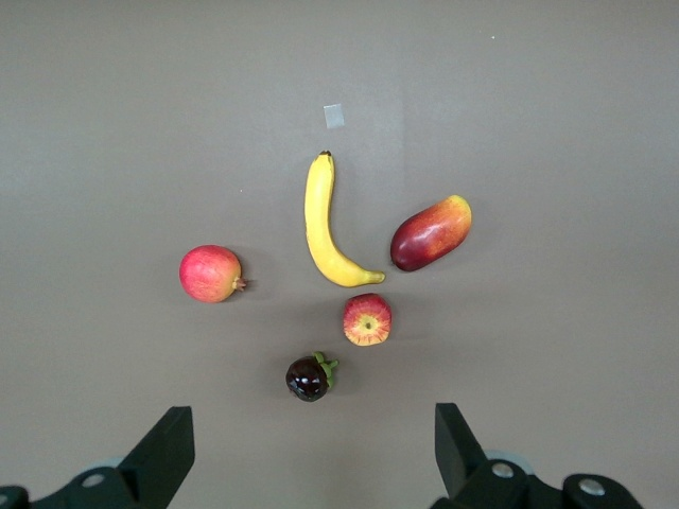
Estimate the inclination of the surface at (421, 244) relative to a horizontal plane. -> 7 deg
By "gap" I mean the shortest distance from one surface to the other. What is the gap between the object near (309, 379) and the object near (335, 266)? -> 0.101 meters
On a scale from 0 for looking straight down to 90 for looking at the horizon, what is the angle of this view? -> 8 deg
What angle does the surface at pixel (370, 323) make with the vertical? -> 82 deg
